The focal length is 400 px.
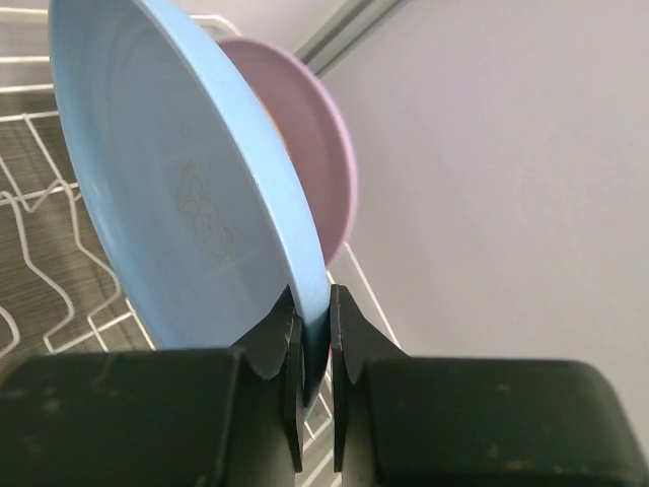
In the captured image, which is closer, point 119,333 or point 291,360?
point 291,360

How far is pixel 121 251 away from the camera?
0.791 ft

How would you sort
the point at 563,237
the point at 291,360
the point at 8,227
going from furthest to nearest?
the point at 563,237 → the point at 8,227 → the point at 291,360

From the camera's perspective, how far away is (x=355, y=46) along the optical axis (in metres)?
0.417

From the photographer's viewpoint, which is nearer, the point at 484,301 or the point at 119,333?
the point at 119,333

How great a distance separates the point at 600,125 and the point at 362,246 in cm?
26.6

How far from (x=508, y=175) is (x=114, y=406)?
0.383 meters

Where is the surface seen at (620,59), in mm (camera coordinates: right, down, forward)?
(217, -135, 290)

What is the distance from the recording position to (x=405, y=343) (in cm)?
48.7

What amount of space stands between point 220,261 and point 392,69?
0.303m

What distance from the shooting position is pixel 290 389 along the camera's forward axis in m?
0.078

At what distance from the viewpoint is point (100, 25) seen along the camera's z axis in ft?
0.517

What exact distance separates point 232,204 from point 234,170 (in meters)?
0.017

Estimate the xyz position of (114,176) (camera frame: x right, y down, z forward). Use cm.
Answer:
(-12.0, -3.8, 22.3)

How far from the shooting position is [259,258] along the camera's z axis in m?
0.163

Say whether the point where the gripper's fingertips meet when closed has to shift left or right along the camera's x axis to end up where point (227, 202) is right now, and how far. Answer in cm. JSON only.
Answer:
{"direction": "left", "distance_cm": 3.8}

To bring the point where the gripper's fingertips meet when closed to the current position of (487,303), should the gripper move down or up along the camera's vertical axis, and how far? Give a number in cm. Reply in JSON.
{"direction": "down", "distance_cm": 4.5}

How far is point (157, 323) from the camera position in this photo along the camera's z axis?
0.242 metres

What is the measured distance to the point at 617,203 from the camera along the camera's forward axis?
0.314 m

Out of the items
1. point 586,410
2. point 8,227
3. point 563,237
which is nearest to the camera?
point 586,410

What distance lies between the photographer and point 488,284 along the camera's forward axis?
1.314 ft

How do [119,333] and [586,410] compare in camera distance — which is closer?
[586,410]

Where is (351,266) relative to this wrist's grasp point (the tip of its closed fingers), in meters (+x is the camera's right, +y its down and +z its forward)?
(0.035, 0.011, 0.352)

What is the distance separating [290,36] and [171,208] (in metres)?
0.289

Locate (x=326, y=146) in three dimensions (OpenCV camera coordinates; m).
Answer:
(0.000, -0.065, 0.270)

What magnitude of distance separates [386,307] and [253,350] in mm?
422

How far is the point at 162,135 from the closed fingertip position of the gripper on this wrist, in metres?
0.102
